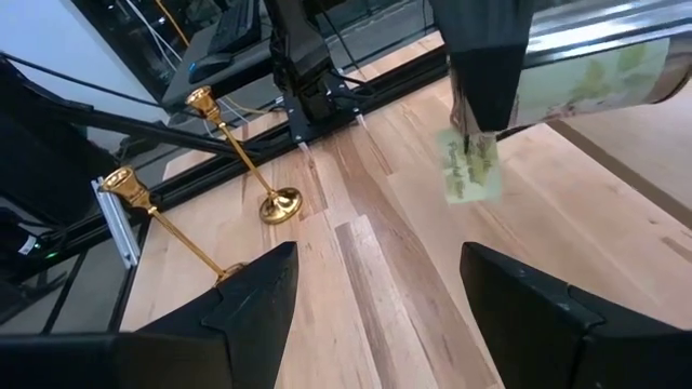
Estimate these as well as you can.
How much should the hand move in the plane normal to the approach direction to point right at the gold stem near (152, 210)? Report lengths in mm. Left 203 millimeters, down 76 millimeters
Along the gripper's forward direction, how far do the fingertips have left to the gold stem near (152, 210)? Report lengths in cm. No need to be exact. 21 centimeters
